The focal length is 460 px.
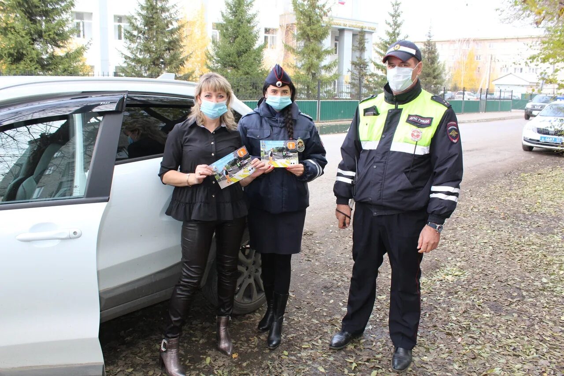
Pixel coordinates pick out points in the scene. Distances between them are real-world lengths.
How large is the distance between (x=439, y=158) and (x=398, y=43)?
827mm

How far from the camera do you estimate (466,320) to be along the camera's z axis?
3809mm

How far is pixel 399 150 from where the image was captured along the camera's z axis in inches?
116

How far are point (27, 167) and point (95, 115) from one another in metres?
0.46

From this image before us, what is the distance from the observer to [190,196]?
2830mm

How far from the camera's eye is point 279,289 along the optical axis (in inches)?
134

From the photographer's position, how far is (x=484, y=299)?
4164mm

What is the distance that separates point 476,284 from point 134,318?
3.19 metres

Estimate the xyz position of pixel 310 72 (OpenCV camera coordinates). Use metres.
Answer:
(1.99, -8.08, 32.03)

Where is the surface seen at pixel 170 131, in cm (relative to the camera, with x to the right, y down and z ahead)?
(-75, -38, 308)

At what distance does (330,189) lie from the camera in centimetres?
866

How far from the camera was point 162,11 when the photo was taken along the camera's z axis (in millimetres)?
25516

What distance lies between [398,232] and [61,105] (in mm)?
2185

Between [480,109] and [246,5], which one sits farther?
[480,109]

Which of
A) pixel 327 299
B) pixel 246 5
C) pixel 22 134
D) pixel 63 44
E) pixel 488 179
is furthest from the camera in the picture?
pixel 246 5

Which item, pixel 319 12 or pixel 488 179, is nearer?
pixel 488 179

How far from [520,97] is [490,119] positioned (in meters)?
21.6

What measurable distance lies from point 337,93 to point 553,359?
22130 mm

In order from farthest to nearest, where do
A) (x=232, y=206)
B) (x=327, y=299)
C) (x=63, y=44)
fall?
(x=63, y=44)
(x=327, y=299)
(x=232, y=206)

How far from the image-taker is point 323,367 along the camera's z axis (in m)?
3.15

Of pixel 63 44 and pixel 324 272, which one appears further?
pixel 63 44

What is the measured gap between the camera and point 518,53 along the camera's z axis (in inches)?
402

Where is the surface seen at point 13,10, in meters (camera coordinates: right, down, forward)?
(-9.94, -6.56, 16.94)
